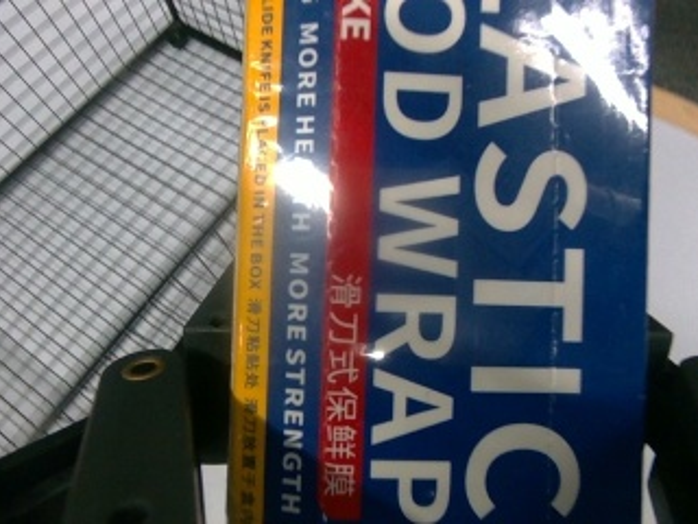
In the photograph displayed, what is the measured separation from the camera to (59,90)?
0.352m

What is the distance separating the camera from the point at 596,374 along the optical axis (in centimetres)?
5.4

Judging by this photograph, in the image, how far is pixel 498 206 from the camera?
54mm

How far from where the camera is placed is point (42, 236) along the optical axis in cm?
30.8

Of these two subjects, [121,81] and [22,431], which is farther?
[121,81]

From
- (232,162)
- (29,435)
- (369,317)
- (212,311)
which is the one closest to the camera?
(369,317)

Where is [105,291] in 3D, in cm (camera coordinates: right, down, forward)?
(-14.9, 1.8, 29.2)

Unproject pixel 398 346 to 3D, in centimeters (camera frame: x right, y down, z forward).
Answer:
(0.6, 1.0, 5.4)

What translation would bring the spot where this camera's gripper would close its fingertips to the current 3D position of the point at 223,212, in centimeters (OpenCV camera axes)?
(-9.2, -3.8, 19.7)

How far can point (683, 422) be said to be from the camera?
60mm

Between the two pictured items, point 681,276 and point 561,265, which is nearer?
point 561,265

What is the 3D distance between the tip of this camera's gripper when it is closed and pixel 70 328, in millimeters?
249

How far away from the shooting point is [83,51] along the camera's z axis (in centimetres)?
36.6

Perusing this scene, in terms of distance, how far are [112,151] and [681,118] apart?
0.404 metres

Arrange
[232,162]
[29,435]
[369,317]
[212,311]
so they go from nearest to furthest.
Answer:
1. [369,317]
2. [212,311]
3. [29,435]
4. [232,162]

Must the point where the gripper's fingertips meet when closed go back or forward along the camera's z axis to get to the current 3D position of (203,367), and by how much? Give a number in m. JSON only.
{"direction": "back", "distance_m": 0.043}

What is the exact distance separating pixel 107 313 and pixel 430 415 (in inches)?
11.01

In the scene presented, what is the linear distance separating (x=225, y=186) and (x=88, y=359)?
134mm

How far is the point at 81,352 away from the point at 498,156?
29.1 cm

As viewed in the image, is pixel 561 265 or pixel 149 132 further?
pixel 149 132

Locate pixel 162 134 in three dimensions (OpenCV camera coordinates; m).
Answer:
(-0.132, -0.090, 0.336)

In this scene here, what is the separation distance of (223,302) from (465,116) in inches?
1.91

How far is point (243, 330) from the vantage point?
0.056 m

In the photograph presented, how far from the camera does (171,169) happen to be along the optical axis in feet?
1.065

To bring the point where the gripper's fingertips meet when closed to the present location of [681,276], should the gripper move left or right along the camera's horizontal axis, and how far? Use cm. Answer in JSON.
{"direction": "right", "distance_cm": 19.1}

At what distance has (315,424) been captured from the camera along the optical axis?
2.17 inches

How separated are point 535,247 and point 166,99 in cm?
35.2
